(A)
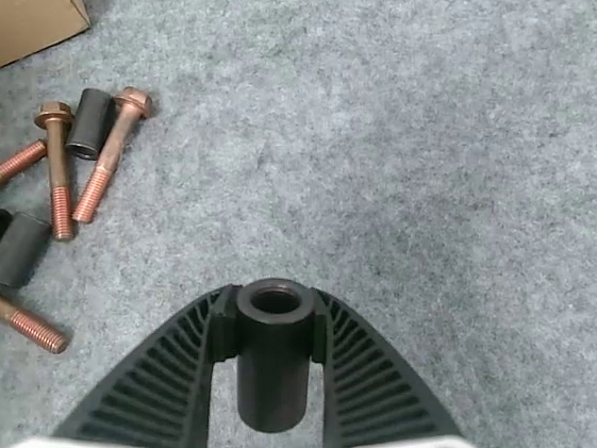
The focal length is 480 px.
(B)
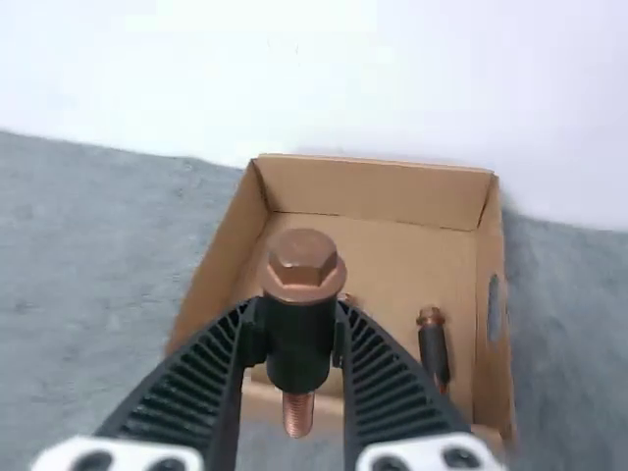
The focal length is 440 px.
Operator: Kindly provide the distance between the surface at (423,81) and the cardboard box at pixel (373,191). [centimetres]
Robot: 9.4 centimetres
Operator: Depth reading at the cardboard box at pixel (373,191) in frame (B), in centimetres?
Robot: 37.2 centimetres
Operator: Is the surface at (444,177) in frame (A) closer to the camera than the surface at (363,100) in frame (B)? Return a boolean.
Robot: true
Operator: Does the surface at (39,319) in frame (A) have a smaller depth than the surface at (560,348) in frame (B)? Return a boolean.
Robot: true
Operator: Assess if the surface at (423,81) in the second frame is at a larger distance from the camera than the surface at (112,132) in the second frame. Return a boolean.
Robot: false
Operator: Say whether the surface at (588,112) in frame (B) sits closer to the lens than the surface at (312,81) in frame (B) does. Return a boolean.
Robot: true
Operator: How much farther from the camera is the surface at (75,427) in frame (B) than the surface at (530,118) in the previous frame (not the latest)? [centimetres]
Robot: 6.0 centimetres
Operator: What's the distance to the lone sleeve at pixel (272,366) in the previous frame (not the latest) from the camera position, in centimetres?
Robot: 12.1 centimetres
